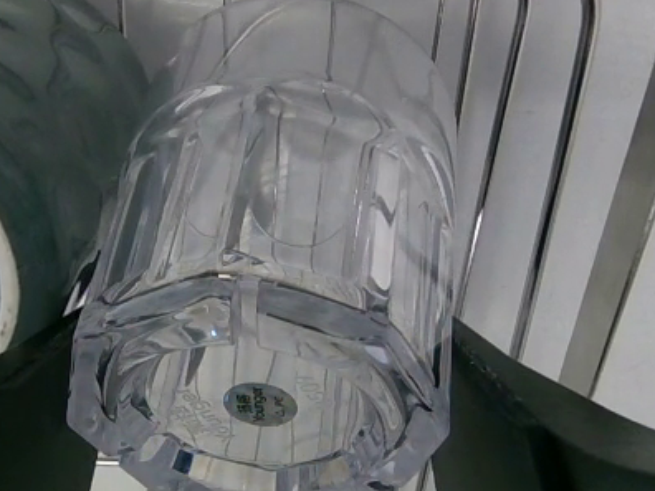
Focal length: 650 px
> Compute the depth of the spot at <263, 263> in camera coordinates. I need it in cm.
9.6 centimeters
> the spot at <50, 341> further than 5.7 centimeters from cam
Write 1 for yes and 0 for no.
1
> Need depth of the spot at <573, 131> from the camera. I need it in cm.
23.0 centimeters
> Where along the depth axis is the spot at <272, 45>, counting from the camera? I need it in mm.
140 millimeters
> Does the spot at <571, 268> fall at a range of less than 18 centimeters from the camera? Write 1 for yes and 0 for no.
0
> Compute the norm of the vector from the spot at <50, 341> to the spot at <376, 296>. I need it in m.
0.059 meters
